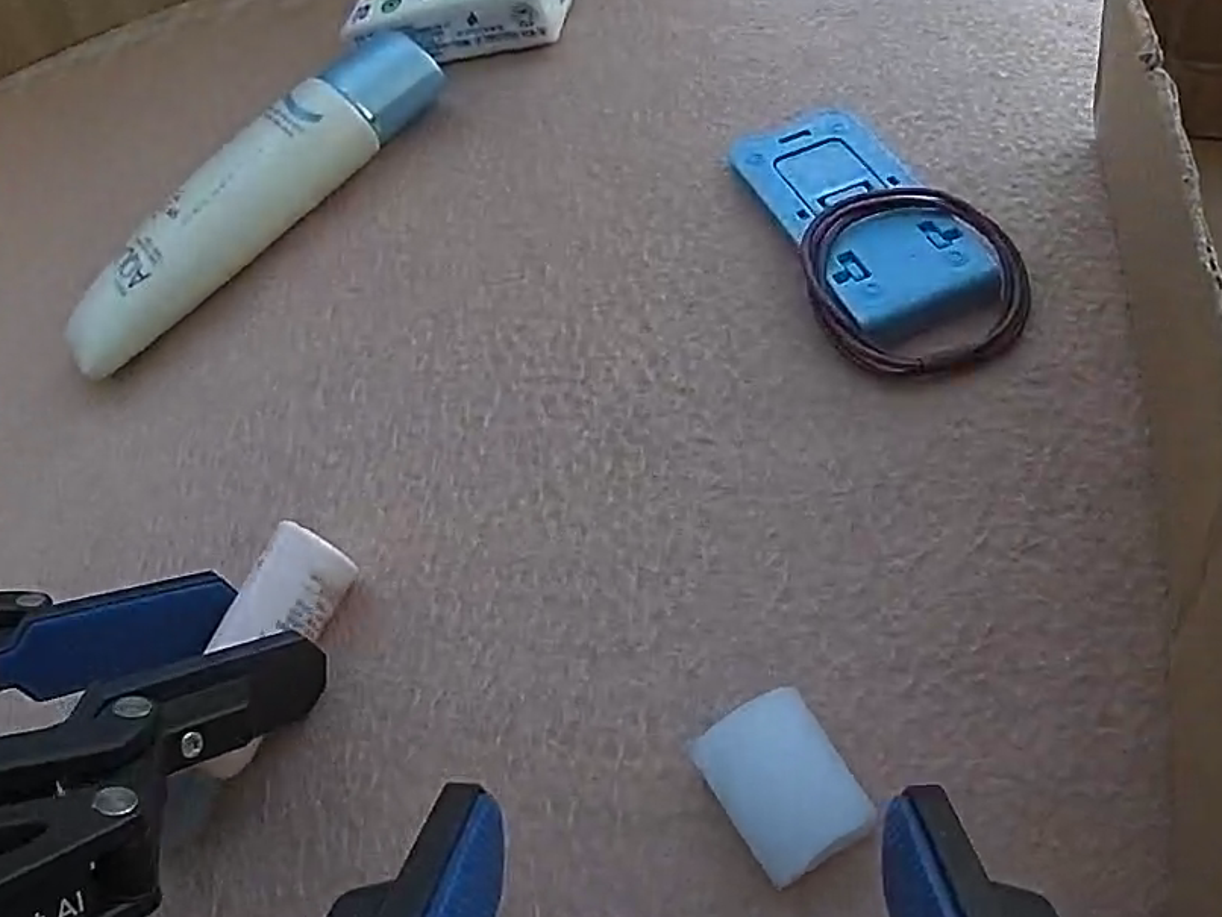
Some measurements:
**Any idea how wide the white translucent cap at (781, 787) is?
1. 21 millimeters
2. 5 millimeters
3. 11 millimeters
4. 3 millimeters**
1

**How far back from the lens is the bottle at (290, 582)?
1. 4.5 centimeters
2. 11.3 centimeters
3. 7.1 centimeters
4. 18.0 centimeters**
4

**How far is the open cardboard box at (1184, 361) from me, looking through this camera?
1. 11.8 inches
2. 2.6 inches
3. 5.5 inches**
3

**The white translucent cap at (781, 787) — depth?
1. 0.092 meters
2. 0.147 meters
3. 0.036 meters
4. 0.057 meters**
2

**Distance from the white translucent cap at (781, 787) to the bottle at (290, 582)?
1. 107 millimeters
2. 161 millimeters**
1

